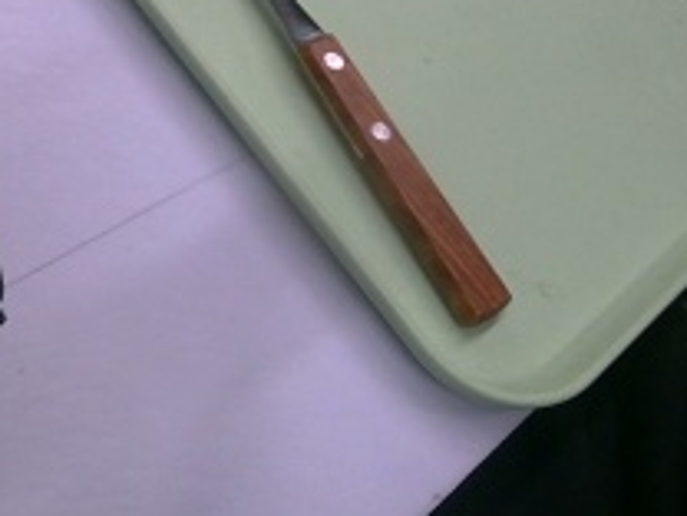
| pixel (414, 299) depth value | 20.6 cm. |
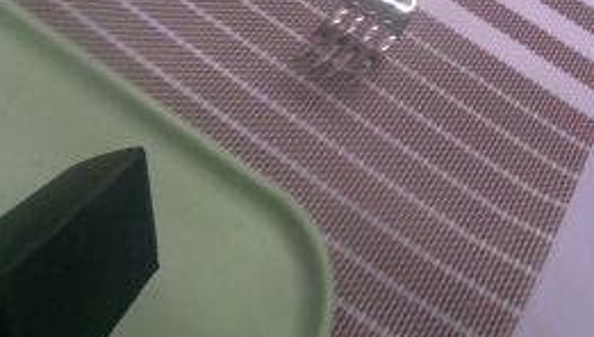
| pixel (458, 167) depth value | 15.3 cm. |
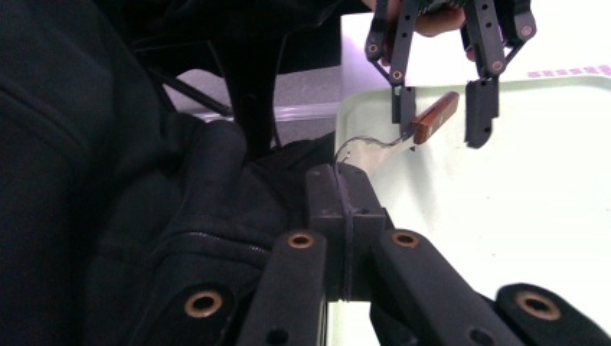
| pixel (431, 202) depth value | 24.4 cm. |
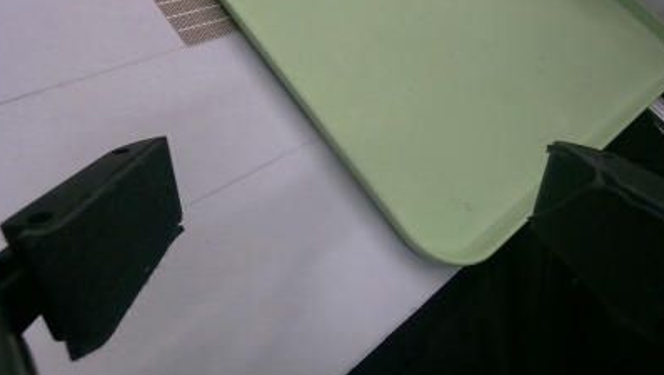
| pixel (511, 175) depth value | 23.4 cm. |
